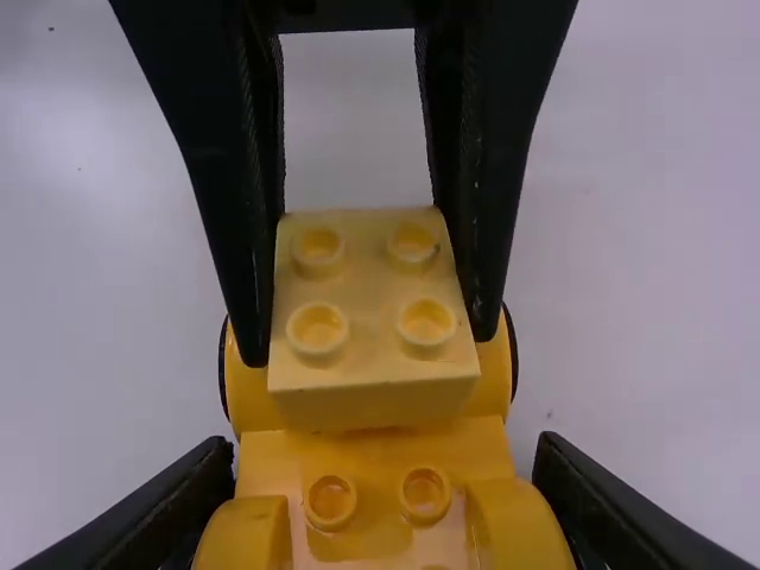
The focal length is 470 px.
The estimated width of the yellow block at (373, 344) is 3cm.
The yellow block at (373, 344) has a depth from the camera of 7cm.
